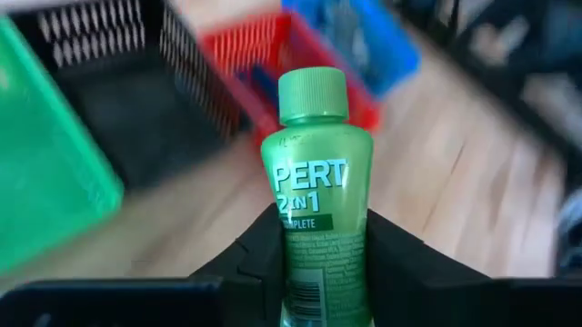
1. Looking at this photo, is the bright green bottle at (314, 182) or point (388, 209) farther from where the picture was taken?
point (388, 209)
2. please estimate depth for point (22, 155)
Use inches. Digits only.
8.6
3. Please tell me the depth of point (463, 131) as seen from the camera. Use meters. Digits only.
0.477
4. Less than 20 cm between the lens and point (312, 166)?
Yes
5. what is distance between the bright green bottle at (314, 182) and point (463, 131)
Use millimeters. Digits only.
484
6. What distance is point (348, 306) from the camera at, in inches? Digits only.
3.1
